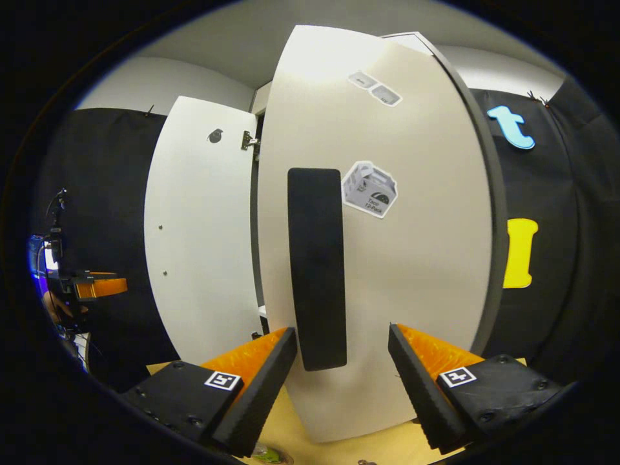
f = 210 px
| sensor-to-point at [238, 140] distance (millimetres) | 429 |
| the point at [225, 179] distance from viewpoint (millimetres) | 411 |
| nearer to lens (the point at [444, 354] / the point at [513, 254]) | point at [444, 354] |
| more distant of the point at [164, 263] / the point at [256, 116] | point at [256, 116] |
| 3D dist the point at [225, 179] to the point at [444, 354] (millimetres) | 471 |
